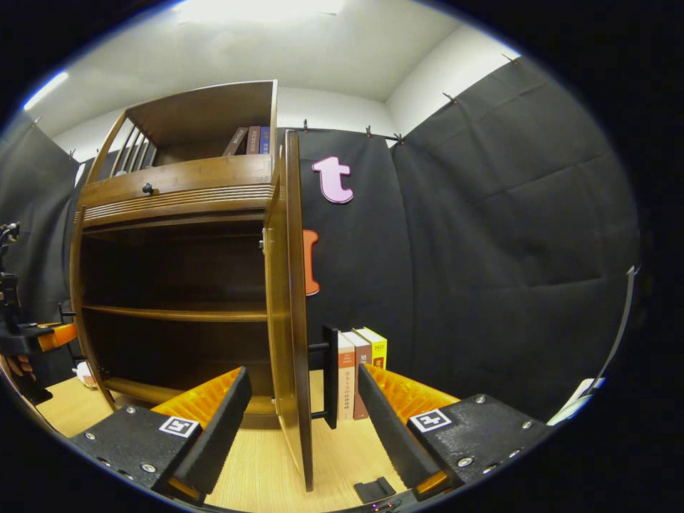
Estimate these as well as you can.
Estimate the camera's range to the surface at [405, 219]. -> 1.073 metres
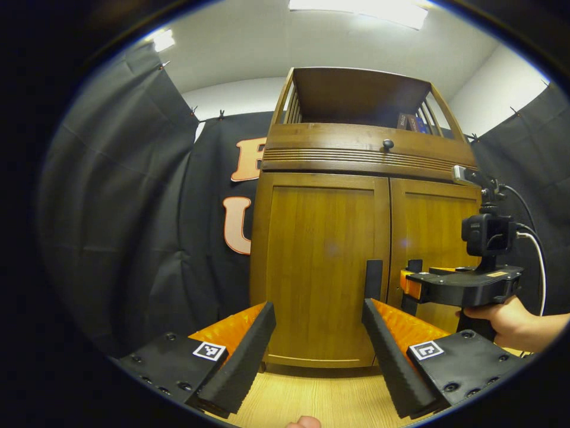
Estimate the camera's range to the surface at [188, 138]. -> 1.056 metres
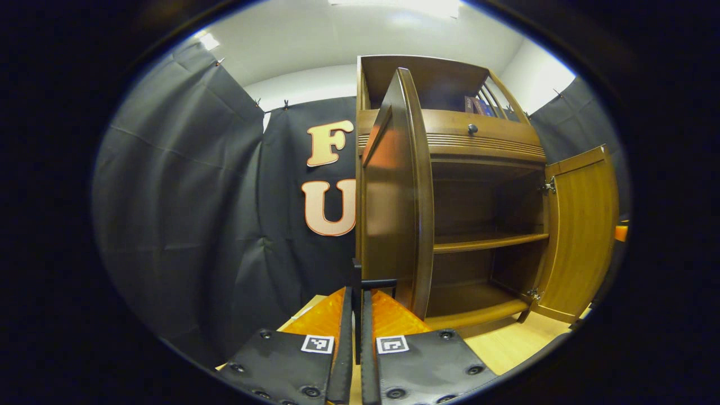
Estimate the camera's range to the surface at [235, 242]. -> 0.708 metres
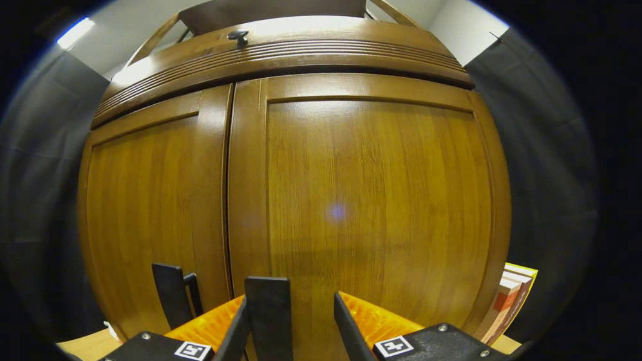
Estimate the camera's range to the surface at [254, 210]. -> 0.151 metres
